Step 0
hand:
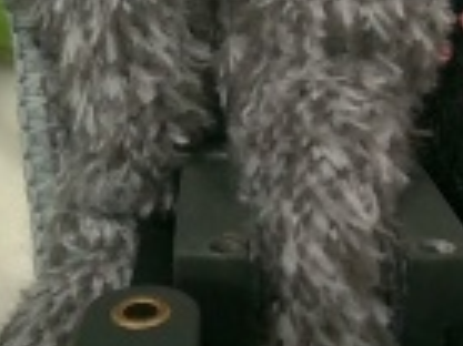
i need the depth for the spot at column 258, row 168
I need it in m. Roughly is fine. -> 0.09 meters
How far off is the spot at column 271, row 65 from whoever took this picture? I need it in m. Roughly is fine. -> 0.09 meters
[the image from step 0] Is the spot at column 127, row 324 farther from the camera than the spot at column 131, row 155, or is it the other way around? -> The spot at column 131, row 155
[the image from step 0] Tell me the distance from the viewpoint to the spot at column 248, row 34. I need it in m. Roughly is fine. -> 0.09 meters
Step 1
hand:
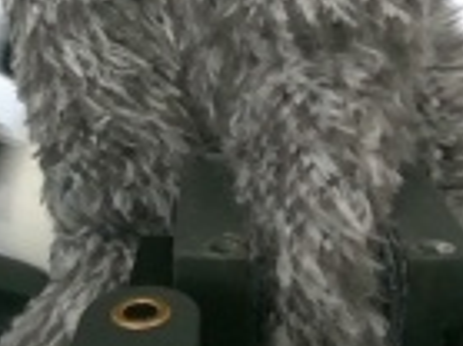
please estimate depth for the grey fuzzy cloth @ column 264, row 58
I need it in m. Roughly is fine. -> 0.09 meters
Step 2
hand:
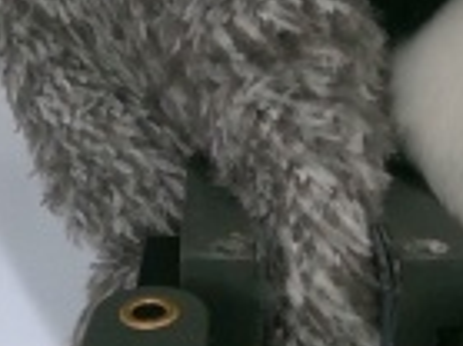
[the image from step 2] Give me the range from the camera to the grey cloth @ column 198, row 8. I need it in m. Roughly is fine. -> 0.09 meters
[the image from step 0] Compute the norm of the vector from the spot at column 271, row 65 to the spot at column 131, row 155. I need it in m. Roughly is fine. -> 0.02 meters
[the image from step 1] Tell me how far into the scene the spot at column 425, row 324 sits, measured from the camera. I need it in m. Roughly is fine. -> 0.08 meters
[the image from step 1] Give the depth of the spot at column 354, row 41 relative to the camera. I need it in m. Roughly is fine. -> 0.09 meters
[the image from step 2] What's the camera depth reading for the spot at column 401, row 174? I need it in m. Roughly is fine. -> 0.09 meters
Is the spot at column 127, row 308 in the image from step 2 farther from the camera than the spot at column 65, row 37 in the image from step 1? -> No
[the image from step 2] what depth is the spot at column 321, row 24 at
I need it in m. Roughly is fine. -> 0.09 meters
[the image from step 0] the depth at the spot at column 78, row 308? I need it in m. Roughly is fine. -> 0.09 meters
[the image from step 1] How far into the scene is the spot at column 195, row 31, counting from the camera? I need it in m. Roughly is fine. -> 0.09 meters
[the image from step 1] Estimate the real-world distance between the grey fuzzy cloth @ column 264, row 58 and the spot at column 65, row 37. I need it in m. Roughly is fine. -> 0.03 meters
